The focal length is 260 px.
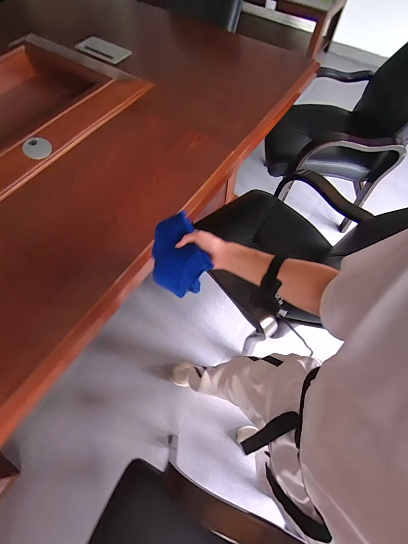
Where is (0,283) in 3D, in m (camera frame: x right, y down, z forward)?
(-0.758, 0.041, 0.968)

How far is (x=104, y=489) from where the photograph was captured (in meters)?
1.115

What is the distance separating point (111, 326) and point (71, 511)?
0.778m

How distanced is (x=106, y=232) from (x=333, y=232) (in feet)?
4.641

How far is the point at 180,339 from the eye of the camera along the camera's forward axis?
4.534 ft

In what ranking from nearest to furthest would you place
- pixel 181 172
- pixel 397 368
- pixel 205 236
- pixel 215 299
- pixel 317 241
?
pixel 397 368 → pixel 205 236 → pixel 181 172 → pixel 317 241 → pixel 215 299

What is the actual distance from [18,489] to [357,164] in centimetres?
213.4

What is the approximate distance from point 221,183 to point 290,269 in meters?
0.561

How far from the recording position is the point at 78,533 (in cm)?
105.9

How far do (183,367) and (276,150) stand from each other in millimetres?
1315

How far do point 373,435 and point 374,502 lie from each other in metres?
0.057

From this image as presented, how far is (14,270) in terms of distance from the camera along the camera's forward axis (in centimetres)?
98.0

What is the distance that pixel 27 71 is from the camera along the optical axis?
116.9 centimetres

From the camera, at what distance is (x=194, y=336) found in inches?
54.41

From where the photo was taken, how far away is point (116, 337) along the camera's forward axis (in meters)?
1.341

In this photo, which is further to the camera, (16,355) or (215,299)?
(215,299)

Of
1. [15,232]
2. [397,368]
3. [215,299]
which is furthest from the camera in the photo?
[215,299]

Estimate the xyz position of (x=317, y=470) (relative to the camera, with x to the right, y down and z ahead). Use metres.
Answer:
(0.150, 0.260, 0.341)

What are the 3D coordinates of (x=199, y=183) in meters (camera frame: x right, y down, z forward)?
(-0.016, -0.295, 0.861)

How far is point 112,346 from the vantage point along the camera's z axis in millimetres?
1325

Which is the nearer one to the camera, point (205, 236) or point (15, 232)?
point (205, 236)

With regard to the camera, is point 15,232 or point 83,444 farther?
point 83,444

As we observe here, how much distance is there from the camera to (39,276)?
1002mm
